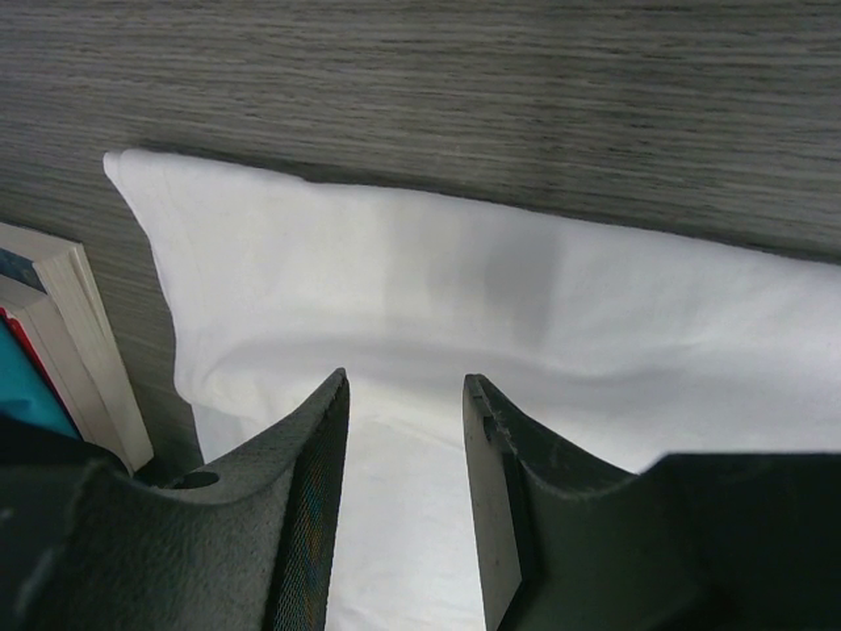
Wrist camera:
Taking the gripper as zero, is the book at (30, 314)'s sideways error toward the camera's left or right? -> left
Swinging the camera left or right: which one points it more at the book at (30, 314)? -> left
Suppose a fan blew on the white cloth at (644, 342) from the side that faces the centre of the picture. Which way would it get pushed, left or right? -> right
